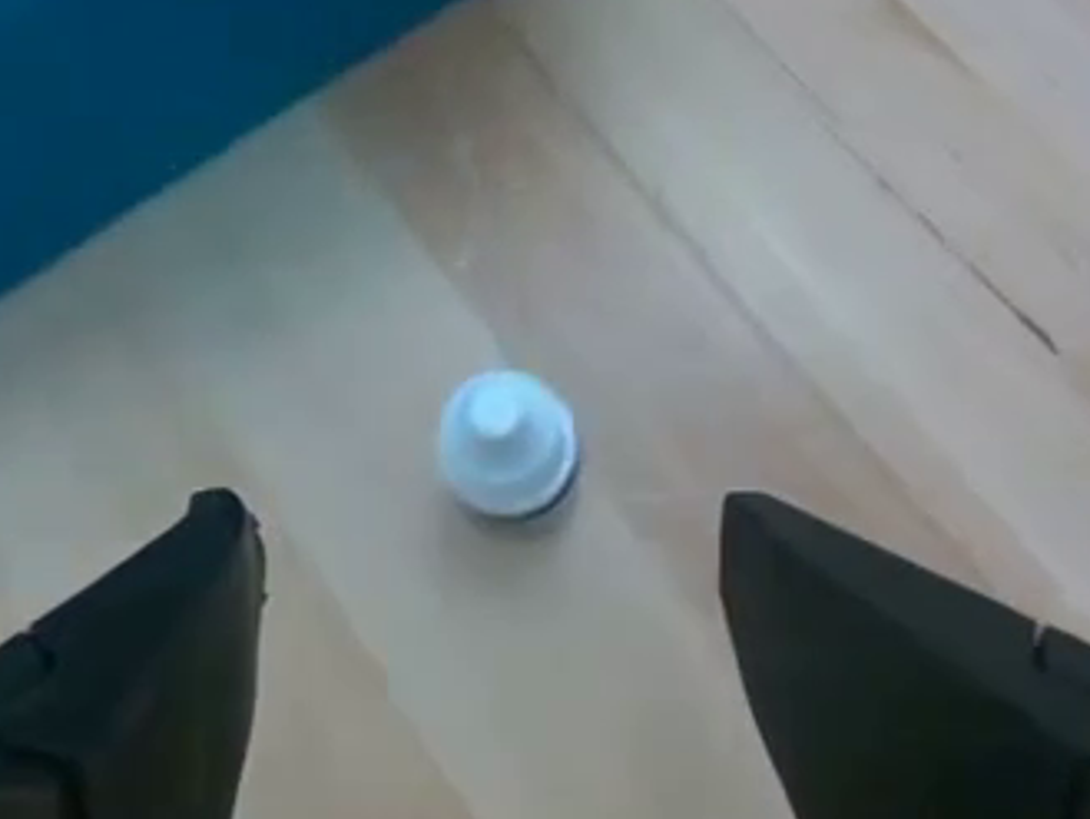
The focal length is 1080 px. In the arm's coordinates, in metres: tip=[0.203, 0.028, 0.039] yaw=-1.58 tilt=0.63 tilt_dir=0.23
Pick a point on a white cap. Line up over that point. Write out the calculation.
White cap: pixel (508, 439)
Going straight down, the gripper lands at: (526, 561)
Offset right in the image ≈ 0.000 m
Offset up in the image ≈ 0.013 m
Image right, in the arm's axes = (cos(yaw), sin(yaw)) = (cos(-1.58), sin(-1.58)) = (-0.009, -1.000)
Image up, in the arm's axes = (-sin(yaw), cos(yaw)) = (1.000, -0.009)
Move = offset right × image right + offset up × image up = 0.000 × (-0.009, -1.000) + 0.013 × (1.000, -0.009) = (0.013, 0.000) m
Target = tip + move = (0.203, 0.028) + (0.013, 0.000) = (0.216, 0.028) m
Distance to move = √(0.013² + 0.000²) = 0.013 m
Lined up before moving (within 0.02 m)? 0.013 < 0.02, so yes
